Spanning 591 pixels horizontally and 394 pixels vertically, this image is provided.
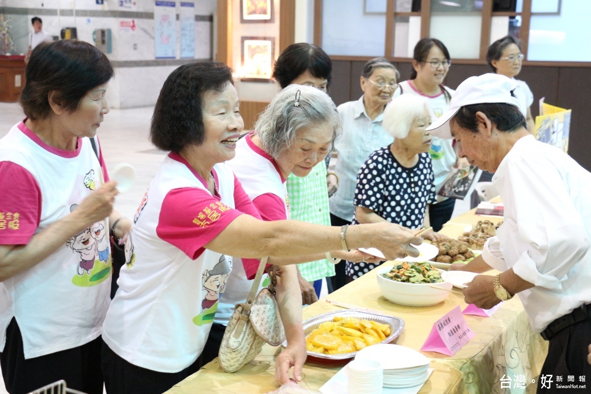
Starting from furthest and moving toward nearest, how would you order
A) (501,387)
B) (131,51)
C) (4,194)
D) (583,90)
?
(131,51) > (583,90) > (501,387) > (4,194)

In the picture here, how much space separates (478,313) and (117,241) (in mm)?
1346

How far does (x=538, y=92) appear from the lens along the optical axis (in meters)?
7.33

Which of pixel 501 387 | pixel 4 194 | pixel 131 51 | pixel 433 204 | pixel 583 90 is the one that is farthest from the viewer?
pixel 131 51

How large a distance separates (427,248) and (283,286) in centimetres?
106

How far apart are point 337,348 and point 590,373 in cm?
73

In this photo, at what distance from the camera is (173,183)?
5.02 ft

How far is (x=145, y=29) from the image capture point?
15156 mm

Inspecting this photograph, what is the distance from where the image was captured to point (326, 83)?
304cm

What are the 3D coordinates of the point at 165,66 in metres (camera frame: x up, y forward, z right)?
(3.52, 15.95, -3.50)

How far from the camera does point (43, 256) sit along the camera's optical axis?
5.37ft

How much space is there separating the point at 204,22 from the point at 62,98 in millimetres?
16417

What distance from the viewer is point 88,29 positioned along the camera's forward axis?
47.2 feet

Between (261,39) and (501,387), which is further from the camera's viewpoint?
(261,39)

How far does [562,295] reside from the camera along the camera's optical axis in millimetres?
1718

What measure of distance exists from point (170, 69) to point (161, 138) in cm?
1512

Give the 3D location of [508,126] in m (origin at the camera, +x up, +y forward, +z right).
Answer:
(0.21, 1.80, 0.65)

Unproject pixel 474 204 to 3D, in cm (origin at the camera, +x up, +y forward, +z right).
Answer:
(-7, 574, 173)

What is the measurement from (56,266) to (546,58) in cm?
690

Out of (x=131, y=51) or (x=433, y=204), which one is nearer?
(x=433, y=204)

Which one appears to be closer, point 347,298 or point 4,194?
point 4,194

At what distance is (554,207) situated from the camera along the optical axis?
5.18 feet

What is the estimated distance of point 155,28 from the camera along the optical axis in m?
15.4
